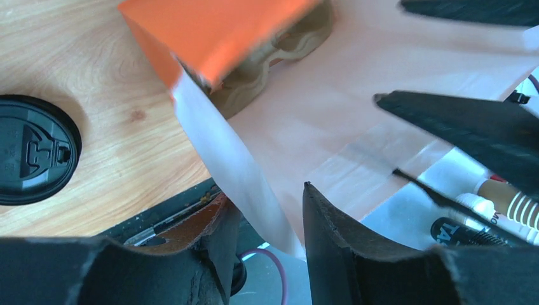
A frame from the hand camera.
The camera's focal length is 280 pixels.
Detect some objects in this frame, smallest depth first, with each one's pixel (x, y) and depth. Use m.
1. black plastic cup lid: [40, 145]; 0.249 m
2. black marker: [446, 231]; 0.664 m

